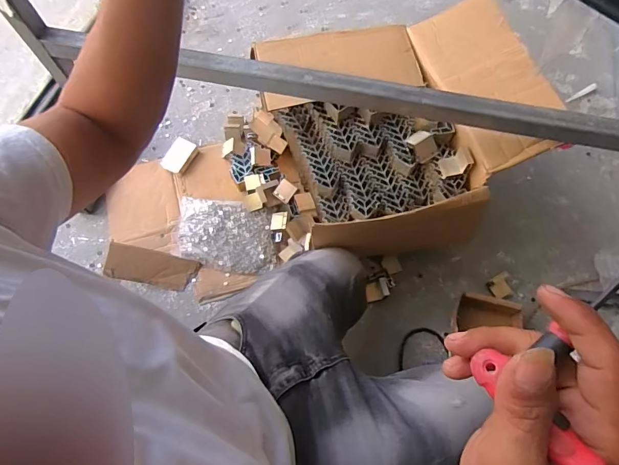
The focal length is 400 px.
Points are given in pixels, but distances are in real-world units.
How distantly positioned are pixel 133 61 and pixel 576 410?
402mm

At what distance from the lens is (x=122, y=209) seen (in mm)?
1011

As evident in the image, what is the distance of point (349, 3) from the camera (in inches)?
49.93

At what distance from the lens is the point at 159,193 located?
3.349 feet

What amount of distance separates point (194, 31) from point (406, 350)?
108.8 cm

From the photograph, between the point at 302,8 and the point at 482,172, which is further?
the point at 302,8

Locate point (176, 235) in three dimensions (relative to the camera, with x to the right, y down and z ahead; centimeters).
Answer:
(-31.9, 0.7, 97.2)

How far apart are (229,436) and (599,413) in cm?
25.5

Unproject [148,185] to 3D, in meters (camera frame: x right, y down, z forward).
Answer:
(-0.409, -0.120, 1.026)

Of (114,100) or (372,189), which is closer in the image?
(114,100)

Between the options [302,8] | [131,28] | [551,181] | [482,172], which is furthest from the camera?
[302,8]

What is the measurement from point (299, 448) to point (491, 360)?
39.7cm

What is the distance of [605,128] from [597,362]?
2.133ft

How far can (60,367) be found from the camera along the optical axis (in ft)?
0.805

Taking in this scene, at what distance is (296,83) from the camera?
0.721 metres

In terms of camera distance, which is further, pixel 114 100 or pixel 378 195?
pixel 378 195

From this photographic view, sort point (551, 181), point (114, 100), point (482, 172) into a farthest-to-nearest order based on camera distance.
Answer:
point (551, 181) > point (482, 172) > point (114, 100)

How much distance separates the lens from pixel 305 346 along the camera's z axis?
23.75 inches

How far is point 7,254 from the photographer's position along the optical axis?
27.7cm

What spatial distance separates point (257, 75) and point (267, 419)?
1.879 ft

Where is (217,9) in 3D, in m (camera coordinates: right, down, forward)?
(-0.286, -0.694, 1.258)

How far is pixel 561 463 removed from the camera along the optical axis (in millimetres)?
186

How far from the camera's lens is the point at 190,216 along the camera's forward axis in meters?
0.976
